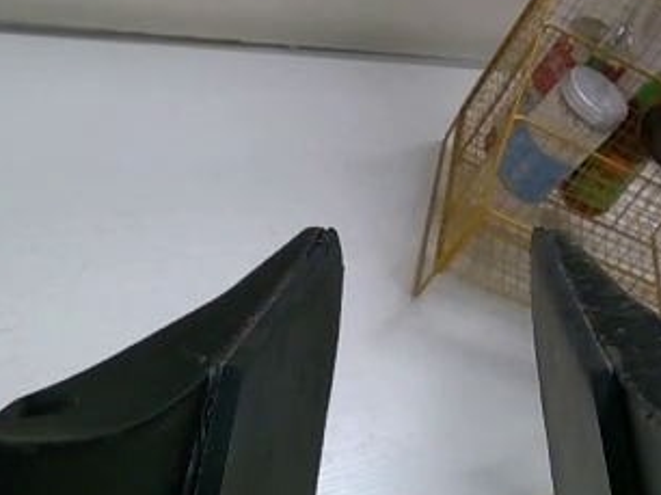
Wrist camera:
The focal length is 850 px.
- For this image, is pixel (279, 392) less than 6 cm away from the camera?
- No.
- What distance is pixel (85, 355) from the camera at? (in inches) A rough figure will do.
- Around 21 in.
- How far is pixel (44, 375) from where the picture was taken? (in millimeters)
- Around 524 mm.
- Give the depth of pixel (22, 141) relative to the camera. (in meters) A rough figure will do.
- Around 0.61 m.
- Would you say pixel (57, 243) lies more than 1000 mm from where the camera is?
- No.
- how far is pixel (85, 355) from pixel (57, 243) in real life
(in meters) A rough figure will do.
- Around 0.08 m.
